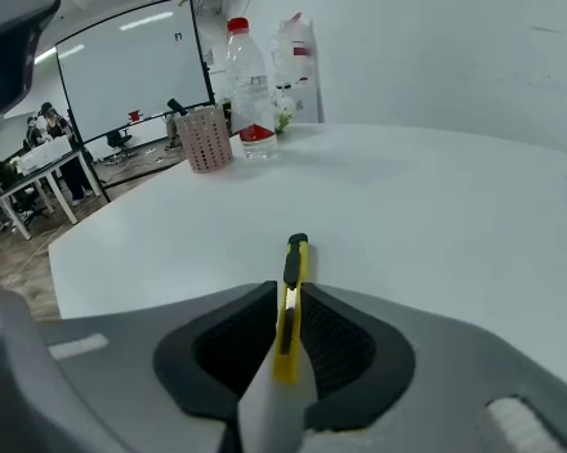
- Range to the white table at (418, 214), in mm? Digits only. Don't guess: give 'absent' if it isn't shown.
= 162
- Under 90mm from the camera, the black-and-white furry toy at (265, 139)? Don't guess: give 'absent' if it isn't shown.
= absent
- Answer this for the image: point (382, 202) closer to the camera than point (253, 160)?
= Yes
